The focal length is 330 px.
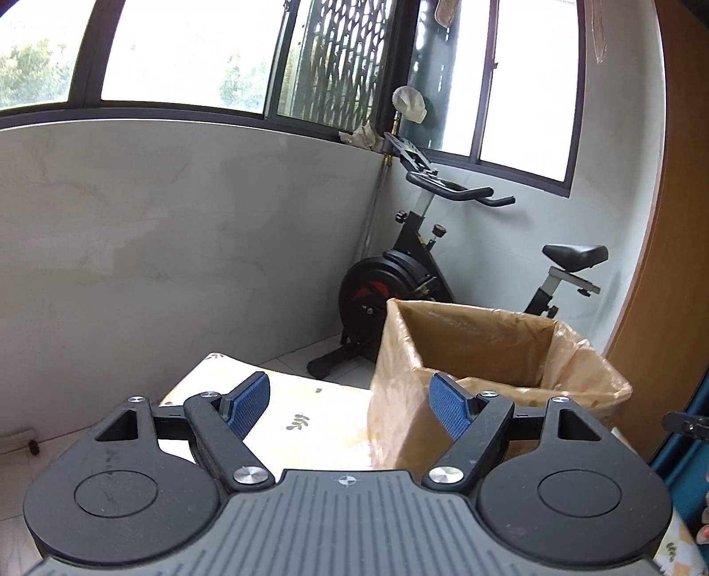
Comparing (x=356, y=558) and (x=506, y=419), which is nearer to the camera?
(x=356, y=558)

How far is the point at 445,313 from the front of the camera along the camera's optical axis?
0.47m

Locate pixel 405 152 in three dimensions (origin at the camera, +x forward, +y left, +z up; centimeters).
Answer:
(119.4, -22.0, 56.7)

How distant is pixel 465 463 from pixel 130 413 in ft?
0.30

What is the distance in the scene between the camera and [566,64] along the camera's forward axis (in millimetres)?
1020

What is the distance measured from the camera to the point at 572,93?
1054 mm

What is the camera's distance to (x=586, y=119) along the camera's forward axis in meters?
0.96

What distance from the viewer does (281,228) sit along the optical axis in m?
1.31

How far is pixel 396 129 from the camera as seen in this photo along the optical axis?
1.63 meters

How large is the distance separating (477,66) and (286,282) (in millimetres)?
1505

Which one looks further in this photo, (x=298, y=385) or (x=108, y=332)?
(x=108, y=332)

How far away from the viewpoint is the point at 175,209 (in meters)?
0.93

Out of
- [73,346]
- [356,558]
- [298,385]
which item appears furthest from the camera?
[73,346]

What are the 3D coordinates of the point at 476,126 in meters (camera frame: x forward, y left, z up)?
(1.426, -0.642, 0.870)

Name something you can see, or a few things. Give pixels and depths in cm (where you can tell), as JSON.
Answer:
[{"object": "yellow floral cloth", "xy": [301, 407], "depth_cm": 53.6}, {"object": "black exercise bike", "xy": [411, 275], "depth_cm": 133.3}, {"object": "clear plastic bag", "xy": [500, 349]}]

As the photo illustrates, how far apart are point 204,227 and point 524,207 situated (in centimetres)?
126.7

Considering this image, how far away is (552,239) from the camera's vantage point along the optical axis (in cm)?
117.2

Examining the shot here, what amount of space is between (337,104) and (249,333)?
4.082ft
